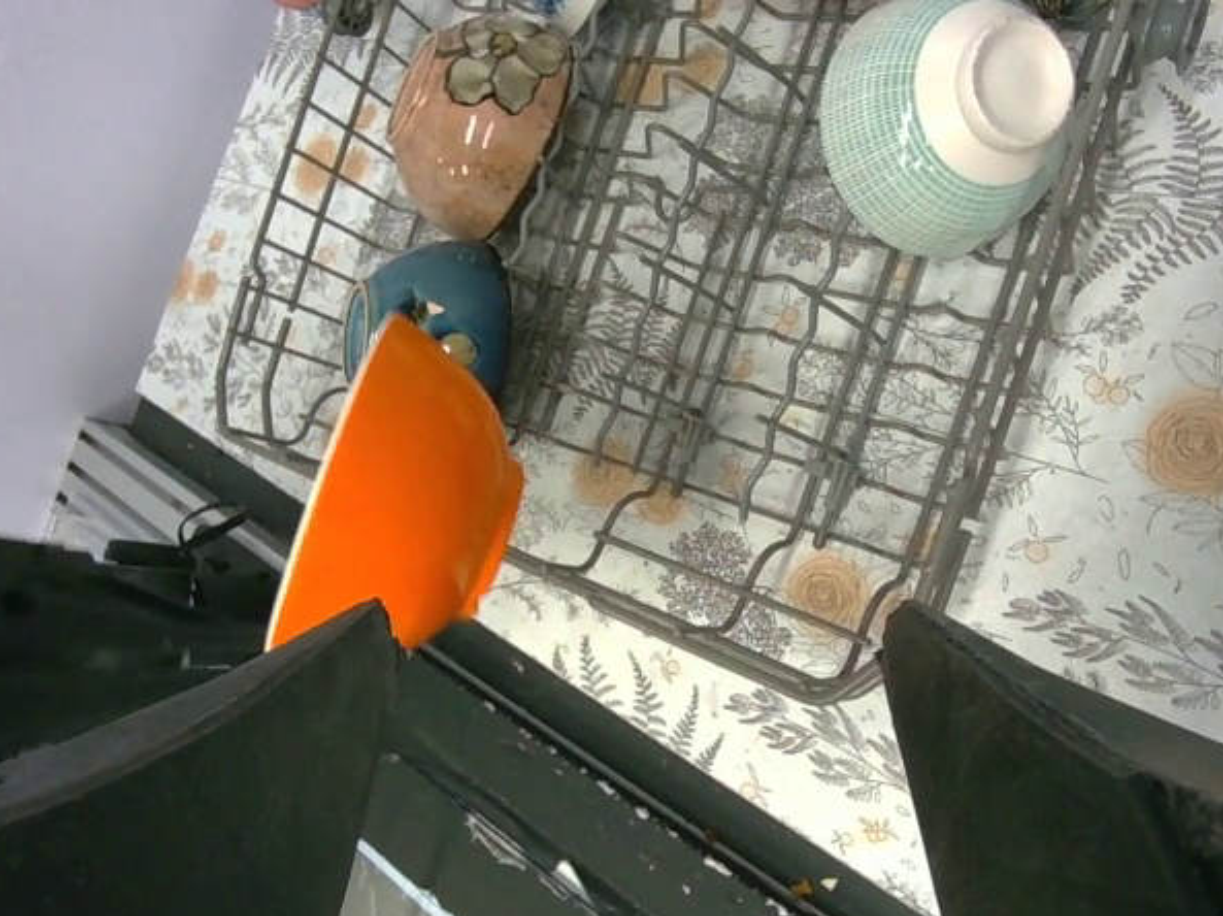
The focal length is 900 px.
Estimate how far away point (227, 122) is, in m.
0.773
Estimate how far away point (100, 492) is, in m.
0.756
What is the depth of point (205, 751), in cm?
8.5
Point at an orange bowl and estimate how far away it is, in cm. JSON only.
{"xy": [411, 510], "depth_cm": 24.5}
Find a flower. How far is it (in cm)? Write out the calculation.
Location: (1201, 442)
Opposite edges: (1202, 399), (1202, 496)
Size in the image = 496 - 399 = 97 px
True size ≈ 4.1 cm
Distance = focal length · true size / size in the image = 900 · 4.1 / 97 = 38.0 cm
